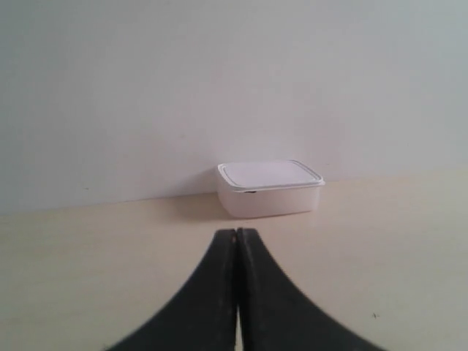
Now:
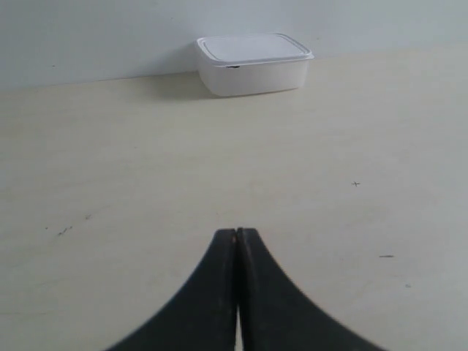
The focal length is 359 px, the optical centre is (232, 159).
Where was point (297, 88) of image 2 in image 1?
[311, 211]
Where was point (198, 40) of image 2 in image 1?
[219, 166]
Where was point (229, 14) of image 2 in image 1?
[247, 144]
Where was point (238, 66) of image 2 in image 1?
[255, 191]
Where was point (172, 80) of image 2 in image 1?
[193, 201]
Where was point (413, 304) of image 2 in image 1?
out of view
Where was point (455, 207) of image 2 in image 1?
out of view
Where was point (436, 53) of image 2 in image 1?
[443, 178]
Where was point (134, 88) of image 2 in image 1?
[157, 208]
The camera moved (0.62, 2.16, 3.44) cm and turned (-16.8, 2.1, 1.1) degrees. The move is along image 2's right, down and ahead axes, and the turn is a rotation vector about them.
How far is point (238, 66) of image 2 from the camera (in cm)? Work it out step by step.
Match in image 1: (255, 191)
Lens distortion: small
Corrected for the turn = (255, 191) rotated by (16.8, -2.1, -1.1) degrees = (242, 84)
Disparity in y = 84 - 66 = 18 px
Pixels from centre = 84 - 159 = -75 px
Depth = (focal length * move down - pixels from centre * move ahead) / disparity = (359 * 2.16 - (-75) * 3.44) / 18 = (775.44 - (-258)) / 18 = 1033.44 / 18 = 57.4 cm
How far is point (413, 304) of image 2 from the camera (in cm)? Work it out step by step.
Match in image 1: out of view, so can't triangulate
Depth ≈ 29.7 cm
